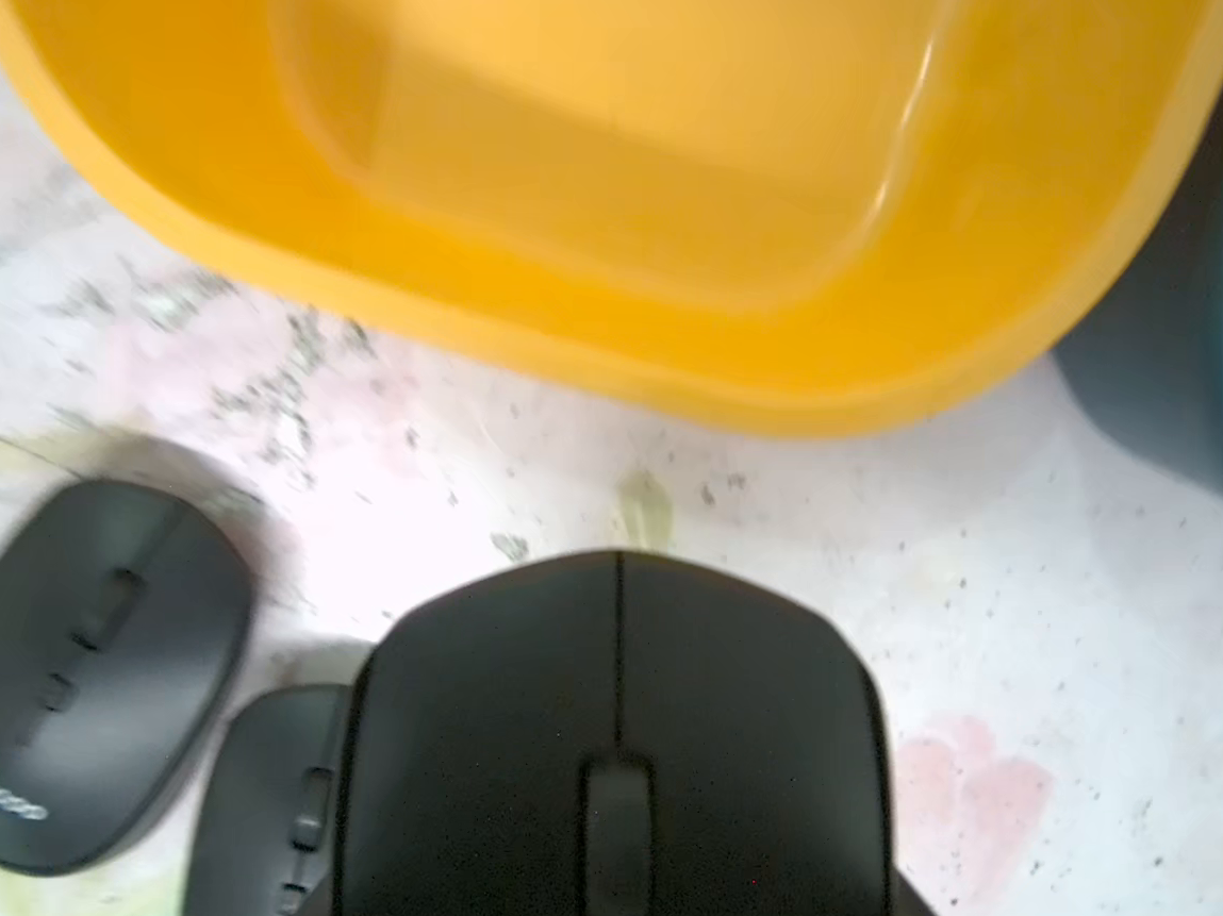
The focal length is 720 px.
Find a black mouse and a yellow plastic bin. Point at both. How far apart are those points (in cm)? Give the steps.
Black mouse: pixel (86, 662), depth ≈ 15.5 cm
Yellow plastic bin: pixel (731, 138), depth ≈ 15.2 cm
Difference in the image plane ≈ 17.4 cm
Depth difference = 15.5 - 15.2 = 0.3 cm
Distance = √(difference in the image plane² + depth difference²) = √(17.4² + 0.3²) = 17.4 cm
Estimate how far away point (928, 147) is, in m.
0.146
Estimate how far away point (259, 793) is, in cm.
16.6
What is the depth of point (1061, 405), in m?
0.167
